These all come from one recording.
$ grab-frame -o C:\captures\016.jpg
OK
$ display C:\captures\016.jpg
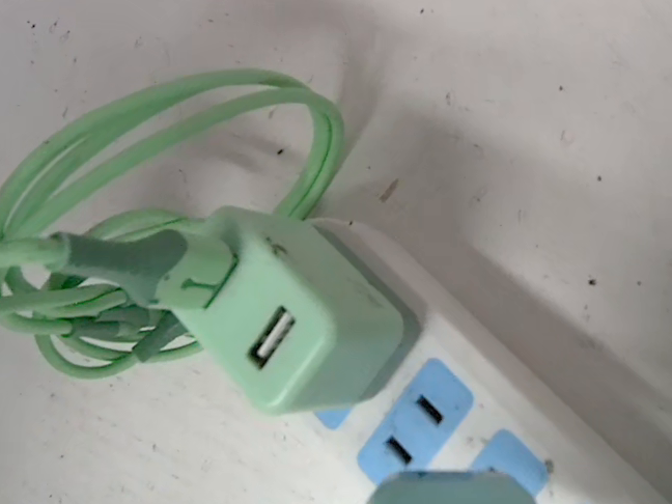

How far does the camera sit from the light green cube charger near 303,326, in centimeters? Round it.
14 centimetres

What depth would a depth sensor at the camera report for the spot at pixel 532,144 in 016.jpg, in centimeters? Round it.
20 centimetres

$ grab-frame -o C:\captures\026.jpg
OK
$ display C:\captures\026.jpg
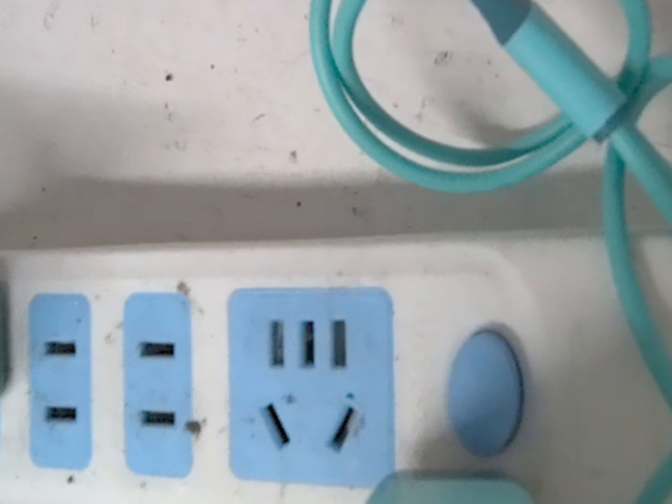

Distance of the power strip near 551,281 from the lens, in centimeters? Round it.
12 centimetres

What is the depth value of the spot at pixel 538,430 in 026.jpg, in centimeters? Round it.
12 centimetres

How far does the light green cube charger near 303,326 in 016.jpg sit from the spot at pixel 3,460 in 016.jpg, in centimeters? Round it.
19 centimetres

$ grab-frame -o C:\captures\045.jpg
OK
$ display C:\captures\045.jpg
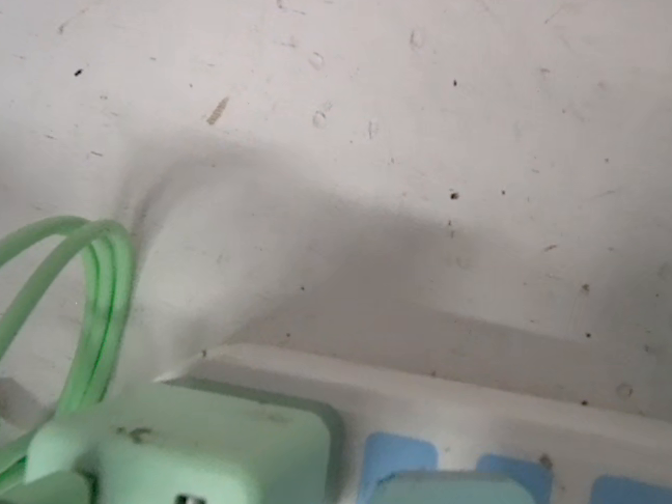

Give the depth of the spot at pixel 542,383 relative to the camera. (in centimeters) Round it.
17 centimetres

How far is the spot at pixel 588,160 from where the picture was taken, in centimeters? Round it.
17 centimetres

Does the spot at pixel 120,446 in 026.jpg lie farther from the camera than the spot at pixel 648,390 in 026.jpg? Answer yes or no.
yes

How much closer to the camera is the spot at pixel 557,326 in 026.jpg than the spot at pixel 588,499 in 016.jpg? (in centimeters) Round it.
4 centimetres

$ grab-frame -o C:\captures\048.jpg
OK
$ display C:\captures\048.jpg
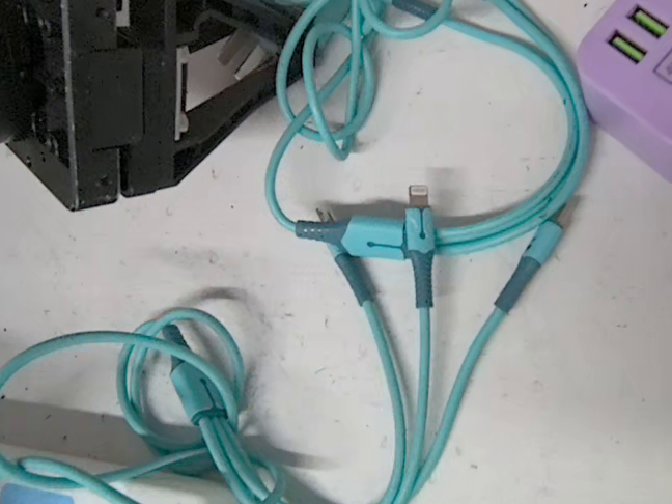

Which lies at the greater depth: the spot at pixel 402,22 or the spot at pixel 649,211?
the spot at pixel 402,22

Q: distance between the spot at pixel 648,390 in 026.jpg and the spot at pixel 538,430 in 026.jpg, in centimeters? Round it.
2 centimetres

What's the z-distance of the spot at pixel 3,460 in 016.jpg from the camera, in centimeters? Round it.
28 centimetres

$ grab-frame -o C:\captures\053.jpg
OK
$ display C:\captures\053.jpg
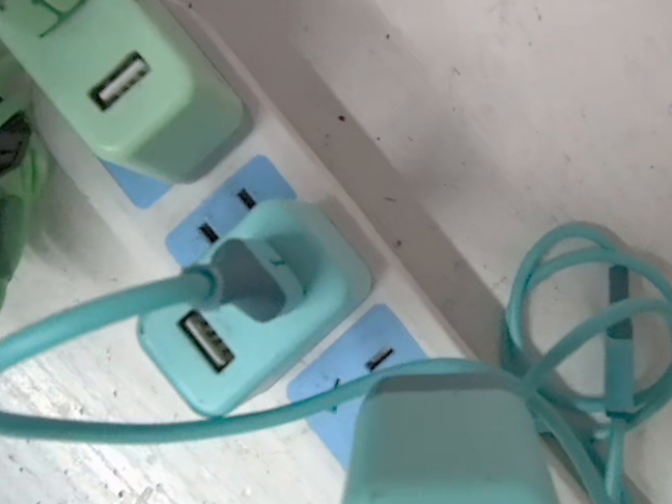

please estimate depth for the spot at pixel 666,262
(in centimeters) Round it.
20 centimetres

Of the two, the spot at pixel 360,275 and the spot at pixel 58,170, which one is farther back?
the spot at pixel 58,170

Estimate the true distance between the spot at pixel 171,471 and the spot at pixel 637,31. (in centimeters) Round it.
19 centimetres

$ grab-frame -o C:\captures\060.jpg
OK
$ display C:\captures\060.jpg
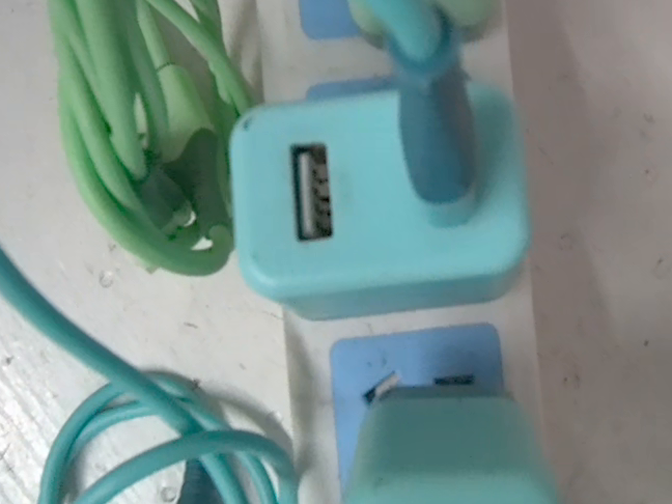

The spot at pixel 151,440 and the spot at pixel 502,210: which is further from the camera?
the spot at pixel 151,440

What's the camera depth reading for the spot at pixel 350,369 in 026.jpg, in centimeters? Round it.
13 centimetres

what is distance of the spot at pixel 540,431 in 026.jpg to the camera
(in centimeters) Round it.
12 centimetres

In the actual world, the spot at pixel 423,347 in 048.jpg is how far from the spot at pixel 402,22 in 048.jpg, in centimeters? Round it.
12 centimetres

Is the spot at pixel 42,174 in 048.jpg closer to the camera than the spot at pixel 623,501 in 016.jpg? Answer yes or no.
no

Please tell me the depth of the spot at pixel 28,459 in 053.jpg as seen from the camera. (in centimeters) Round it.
22 centimetres

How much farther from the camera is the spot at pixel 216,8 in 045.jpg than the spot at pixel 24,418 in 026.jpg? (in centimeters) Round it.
4 centimetres

